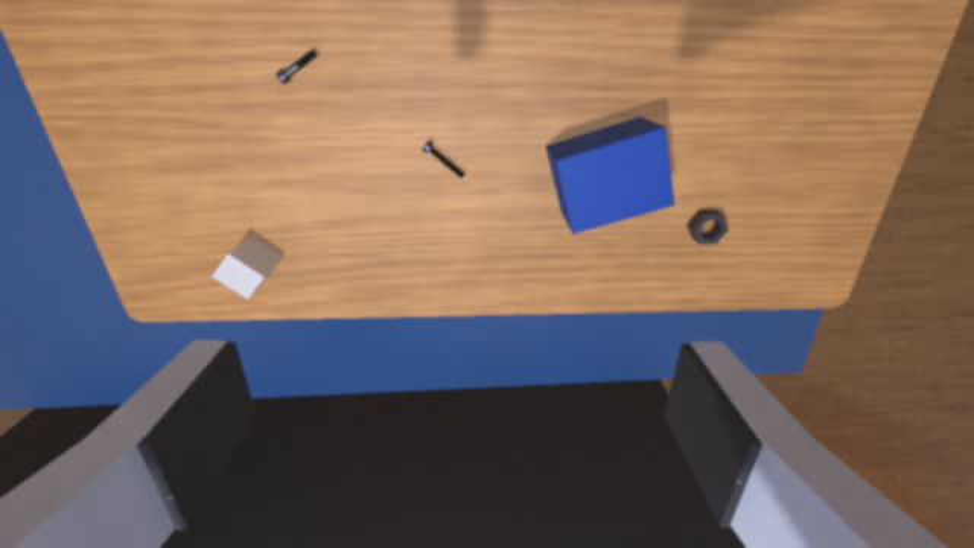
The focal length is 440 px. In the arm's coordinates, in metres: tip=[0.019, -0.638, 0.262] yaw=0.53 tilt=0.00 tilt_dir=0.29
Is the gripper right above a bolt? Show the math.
Bolt: at (442, 159)
Going straight down, the gripper lands at: (473, 154)
Offset right in the picture ≈ -0.023 m
Offset up in the picture ≈ -0.002 m
Picture right, in the arm's axes = (cos(yaw), sin(yaw)) = (cos(0.53), sin(0.53)) = (0.863, 0.506)
Picture up, in the arm's axes = (-sin(yaw), cos(yaw)) = (-0.506, 0.863)
Move = offset right * picture right + offset up * picture up = -0.023 * (0.863, 0.506) + (-0.002) * (-0.506, 0.863) = (-0.019, -0.013) m
Goal = tip + move = (0.019, -0.638) + (-0.019, -0.013) = (0.000, -0.651) m
Length of the move = sqrt((-0.019)^2 + (-0.013)^2) = 0.023 m
Lined up (within 0.02 m)? 0.023 >= 0.02, so no
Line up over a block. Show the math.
Block: at (612, 174)
Going straight down, the gripper lands at: (473, 154)
Offset right in the picture ≈ 0.095 m
Offset up in the picture ≈ -0.002 m
Picture right, in the arm's axes = (cos(yaw), sin(yaw)) = (cos(0.53), sin(0.53)) = (0.863, 0.506)
Picture up, in the arm's axes = (-sin(yaw), cos(yaw)) = (-0.506, 0.863)
Move = offset right * picture right + offset up * picture up = 0.095 * (0.863, 0.506) + (-0.002) * (-0.506, 0.863) = (0.083, 0.046) m
Goal = tip + move = (0.019, -0.638) + (0.083, 0.046) = (0.102, -0.592) m
Length of the move = sqrt(0.083^2 + 0.046^2) = 0.095 m
Lined up before moving (within 0.02 m)? 0.095 >= 0.02, so no
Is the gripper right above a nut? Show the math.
Nut: at (712, 233)
Going straight down, the gripper lands at: (473, 154)
Offset right in the picture ≈ 0.199 m
Offset up in the picture ≈ -0.062 m
Picture right, in the arm's axes = (cos(yaw), sin(yaw)) = (cos(0.53), sin(0.53)) = (0.863, 0.506)
Picture up, in the arm's axes = (-sin(yaw), cos(yaw)) = (-0.506, 0.863)
Move = offset right * picture right + offset up * picture up = 0.199 * (0.863, 0.506) + (-0.062) * (-0.506, 0.863) = (0.203, 0.047) m
Goal = tip + move = (0.019, -0.638) + (0.203, 0.047) = (0.222, -0.591) m
Length of the move = sqrt(0.203^2 + 0.047^2) = 0.208 m
Lined up (within 0.02 m)? 0.208 >= 0.02, so no
